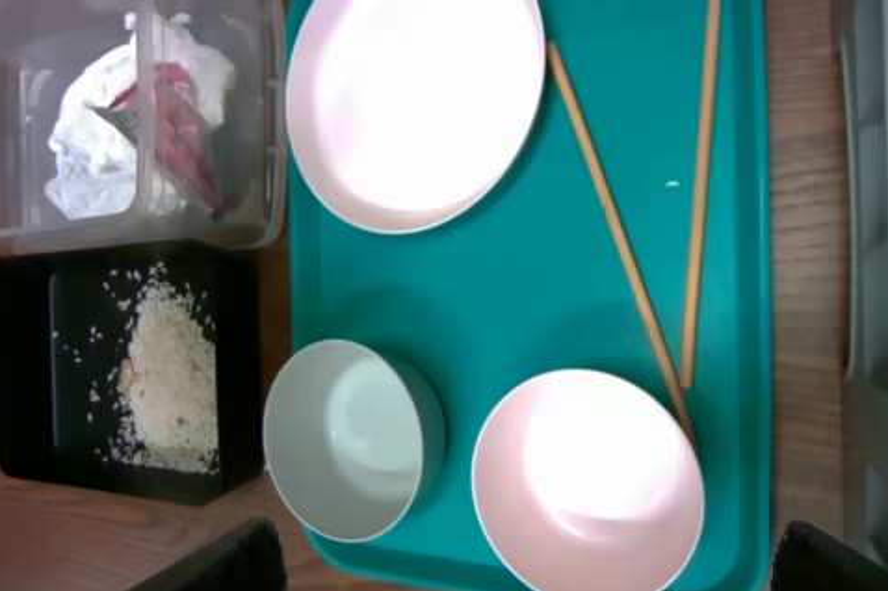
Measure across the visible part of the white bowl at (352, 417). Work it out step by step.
Actual size ≈ 11.3 cm
Edge pixels: (314, 530), (383, 357)
Apparent size = sqrt((383 - 314)^2 + (530 - 357)^2) = 186 px
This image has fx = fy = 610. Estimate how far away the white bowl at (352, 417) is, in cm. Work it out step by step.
Distance from the camera = focal length * actual size / apparent size = 610 * 11.3 / 186 = 37.1 cm
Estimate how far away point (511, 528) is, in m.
0.329
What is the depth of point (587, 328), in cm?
34.3
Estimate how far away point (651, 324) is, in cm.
32.4
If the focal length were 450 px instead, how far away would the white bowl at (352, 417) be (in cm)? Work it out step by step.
Distance from the camera = focal length * actual size / apparent size = 450 * 11.3 / 186 = 27.3 cm
